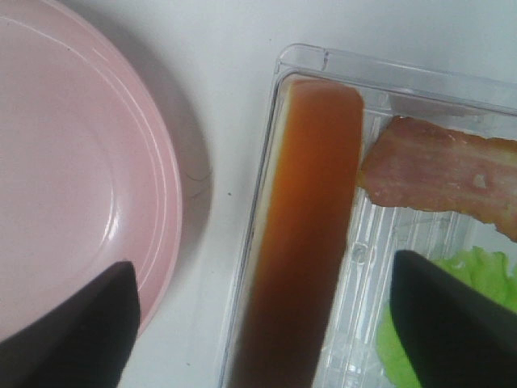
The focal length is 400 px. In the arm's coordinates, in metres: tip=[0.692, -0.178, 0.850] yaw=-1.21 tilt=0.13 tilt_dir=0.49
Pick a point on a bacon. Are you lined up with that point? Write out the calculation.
Bacon: pixel (422, 166)
Where the gripper would land: (259, 285)
Offset right in the image: about 0.087 m
Offset up in the image: about 0.017 m
Image right, in the arm's axes = (cos(yaw), sin(yaw)) = (cos(-1.21), sin(-1.21)) = (0.353, -0.936)
Image up, in the arm's axes = (-sin(yaw), cos(yaw)) = (0.936, 0.353)
Move = offset right * image right + offset up * image up = 0.087 * (0.353, -0.936) + 0.017 * (0.936, 0.353) = (0.047, -0.075) m
Goal = tip + move = (0.692, -0.178) + (0.047, -0.075) = (0.739, -0.253) m
Length of the move = sqrt(0.047^2 + (-0.075)^2) = 0.089 m
Lined up (within 0.02 m)? 0.089 >= 0.02, so no
